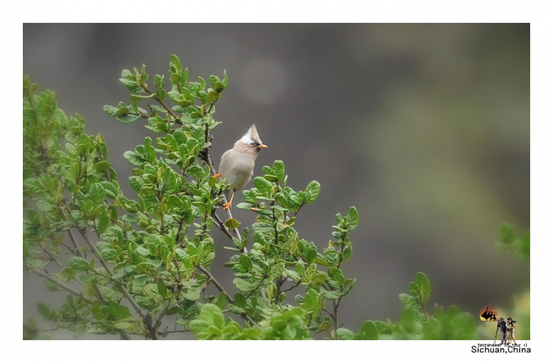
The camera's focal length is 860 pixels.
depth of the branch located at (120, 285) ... 37 inches.
